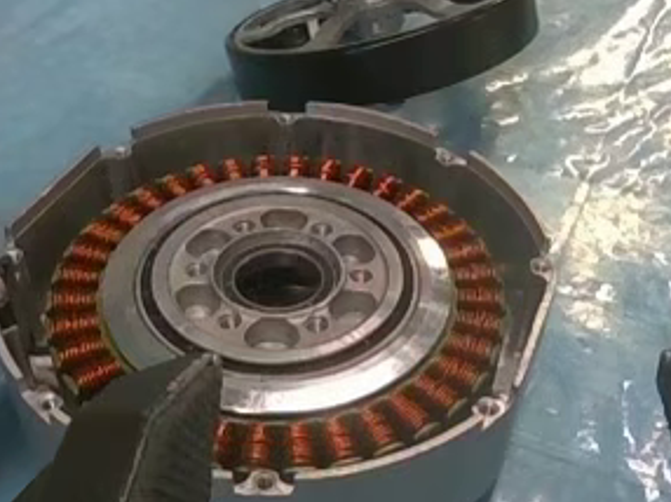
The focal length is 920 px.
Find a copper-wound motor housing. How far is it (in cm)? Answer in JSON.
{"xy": [364, 277], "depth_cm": 16.0}
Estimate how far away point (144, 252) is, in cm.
16.3
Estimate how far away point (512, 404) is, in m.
0.142
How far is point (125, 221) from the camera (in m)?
0.170
